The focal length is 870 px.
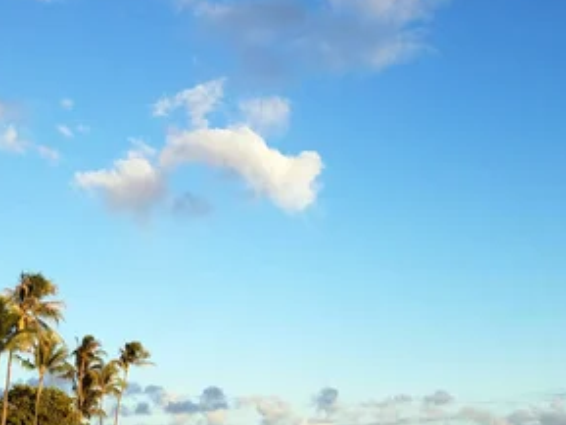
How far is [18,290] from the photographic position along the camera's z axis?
181 feet

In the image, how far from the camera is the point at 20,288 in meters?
55.1

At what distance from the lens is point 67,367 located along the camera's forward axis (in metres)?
71.7

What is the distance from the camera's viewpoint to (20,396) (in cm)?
6918

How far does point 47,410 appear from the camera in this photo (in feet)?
225

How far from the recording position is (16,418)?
221 feet
